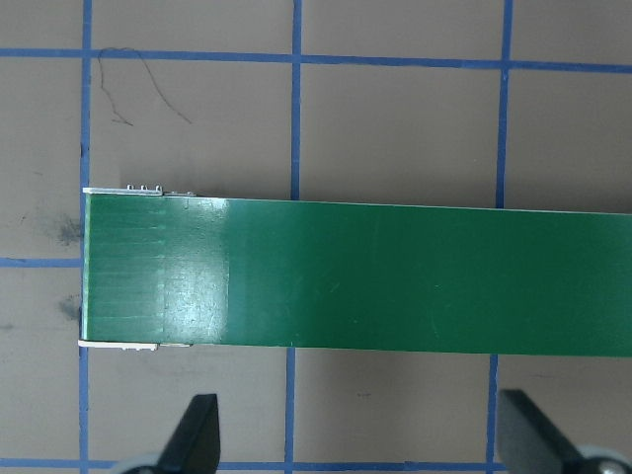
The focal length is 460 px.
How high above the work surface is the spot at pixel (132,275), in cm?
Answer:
6.9 cm.
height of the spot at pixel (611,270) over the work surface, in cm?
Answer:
7.1 cm.
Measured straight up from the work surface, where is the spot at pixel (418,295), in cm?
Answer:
7.0 cm.
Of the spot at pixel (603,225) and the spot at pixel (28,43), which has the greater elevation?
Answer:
The spot at pixel (603,225).
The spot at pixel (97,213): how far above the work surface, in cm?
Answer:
7.0 cm.
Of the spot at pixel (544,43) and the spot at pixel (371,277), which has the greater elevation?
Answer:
The spot at pixel (371,277).
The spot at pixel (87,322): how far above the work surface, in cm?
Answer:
7.0 cm.
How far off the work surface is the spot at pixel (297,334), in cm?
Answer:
7.0 cm.
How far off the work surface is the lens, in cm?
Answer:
53.2 cm.
